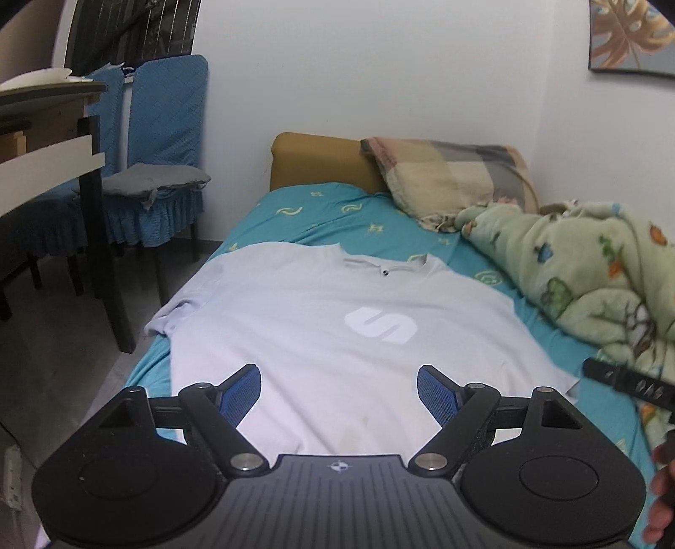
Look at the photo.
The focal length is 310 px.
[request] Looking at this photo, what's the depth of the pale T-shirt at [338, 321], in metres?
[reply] Around 0.430 metres
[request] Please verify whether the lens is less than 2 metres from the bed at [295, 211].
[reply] Yes
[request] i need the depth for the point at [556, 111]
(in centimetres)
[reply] Around 95.1 centimetres
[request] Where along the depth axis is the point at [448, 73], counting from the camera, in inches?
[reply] Around 39.1 inches
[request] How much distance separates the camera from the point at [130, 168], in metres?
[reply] Around 1.021 metres
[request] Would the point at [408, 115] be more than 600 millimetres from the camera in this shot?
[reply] Yes
